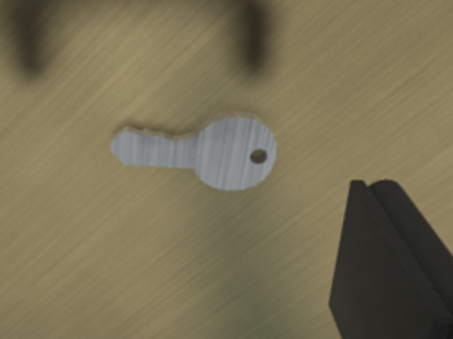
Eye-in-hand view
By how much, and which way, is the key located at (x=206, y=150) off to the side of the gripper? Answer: 15 millimetres to the right
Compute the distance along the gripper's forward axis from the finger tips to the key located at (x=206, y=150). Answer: 43 millimetres
